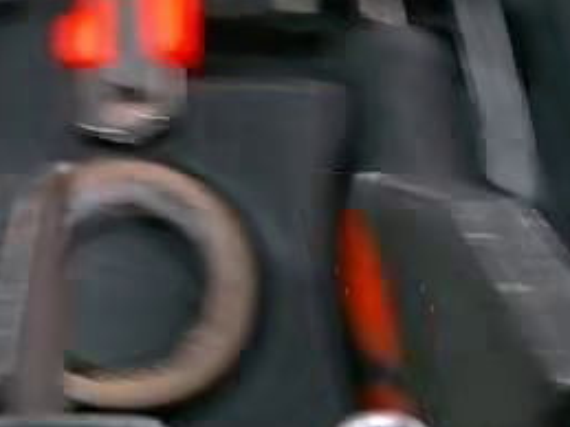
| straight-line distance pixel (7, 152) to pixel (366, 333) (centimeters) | 8.1 |
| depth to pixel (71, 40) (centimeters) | 19.4 |
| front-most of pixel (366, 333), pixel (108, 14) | pixel (366, 333) |
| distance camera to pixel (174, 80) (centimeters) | 19.6 |
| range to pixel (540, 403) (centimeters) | 7.4 |
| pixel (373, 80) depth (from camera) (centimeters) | 19.8 |
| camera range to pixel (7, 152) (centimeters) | 17.9 |
